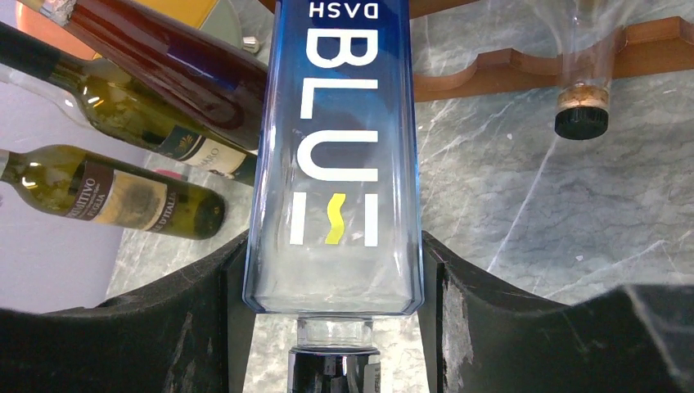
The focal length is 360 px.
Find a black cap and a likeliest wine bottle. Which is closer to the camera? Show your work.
Black cap: pixel (582, 120), depth ≈ 21.4 cm
Likeliest wine bottle: pixel (73, 183), depth ≈ 34.9 cm
Comparison: 21.4 < 34.9
Closer: black cap
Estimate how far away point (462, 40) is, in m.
0.344
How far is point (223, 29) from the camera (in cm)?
48.7
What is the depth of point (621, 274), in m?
0.228
